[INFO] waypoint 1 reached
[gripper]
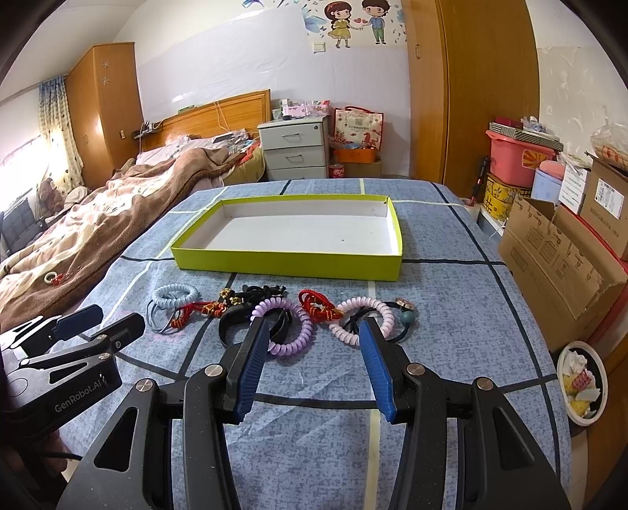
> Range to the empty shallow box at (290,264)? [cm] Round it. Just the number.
25
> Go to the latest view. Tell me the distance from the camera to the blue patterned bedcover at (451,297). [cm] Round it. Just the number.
21
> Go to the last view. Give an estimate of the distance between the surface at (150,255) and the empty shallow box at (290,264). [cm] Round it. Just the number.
26
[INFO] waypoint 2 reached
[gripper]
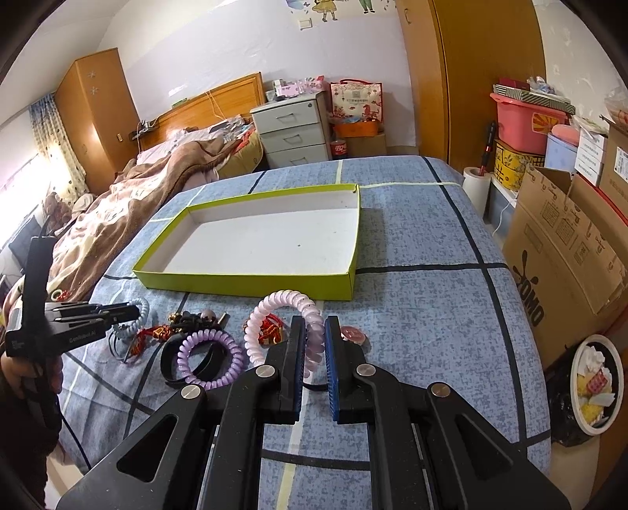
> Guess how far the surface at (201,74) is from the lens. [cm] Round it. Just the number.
138
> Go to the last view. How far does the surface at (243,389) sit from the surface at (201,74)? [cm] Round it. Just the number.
226
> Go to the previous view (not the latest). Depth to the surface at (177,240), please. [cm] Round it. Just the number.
29
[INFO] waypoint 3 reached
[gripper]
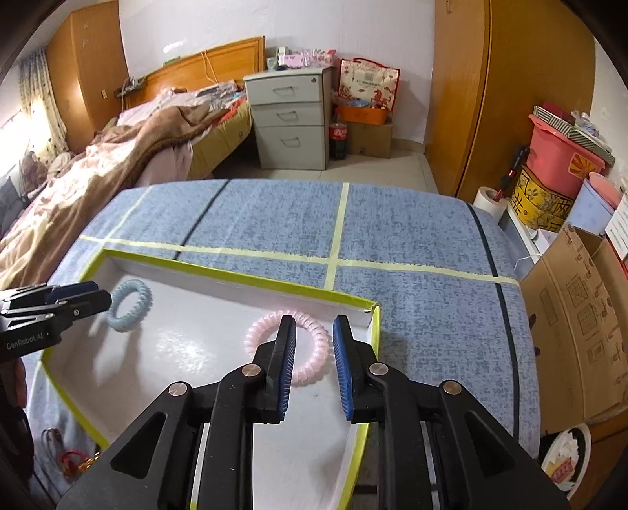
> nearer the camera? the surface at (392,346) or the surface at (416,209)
surface at (392,346)
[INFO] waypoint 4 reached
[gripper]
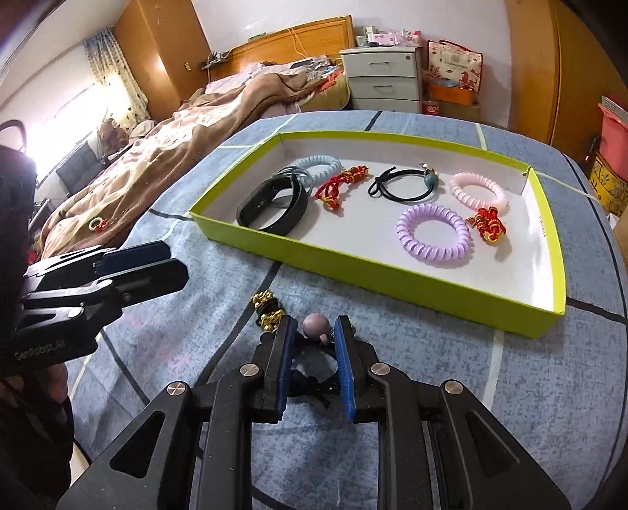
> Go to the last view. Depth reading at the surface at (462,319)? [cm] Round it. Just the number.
12
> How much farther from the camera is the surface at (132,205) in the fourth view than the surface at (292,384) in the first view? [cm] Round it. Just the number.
33
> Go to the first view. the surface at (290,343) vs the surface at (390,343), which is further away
surface at (290,343)
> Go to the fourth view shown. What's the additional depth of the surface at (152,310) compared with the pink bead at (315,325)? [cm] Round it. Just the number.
5
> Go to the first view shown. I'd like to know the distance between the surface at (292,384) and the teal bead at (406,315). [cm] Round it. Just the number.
11
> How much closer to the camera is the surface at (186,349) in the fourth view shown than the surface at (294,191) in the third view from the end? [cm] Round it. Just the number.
16
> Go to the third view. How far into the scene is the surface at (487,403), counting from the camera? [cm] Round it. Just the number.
11
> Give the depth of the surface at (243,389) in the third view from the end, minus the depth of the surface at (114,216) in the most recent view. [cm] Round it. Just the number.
-41
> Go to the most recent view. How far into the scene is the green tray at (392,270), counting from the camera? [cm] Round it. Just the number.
11
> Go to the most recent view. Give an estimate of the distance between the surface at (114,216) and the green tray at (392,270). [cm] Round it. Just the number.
69
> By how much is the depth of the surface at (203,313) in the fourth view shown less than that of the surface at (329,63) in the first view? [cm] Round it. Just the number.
116
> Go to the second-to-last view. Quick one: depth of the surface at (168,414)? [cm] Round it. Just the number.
5
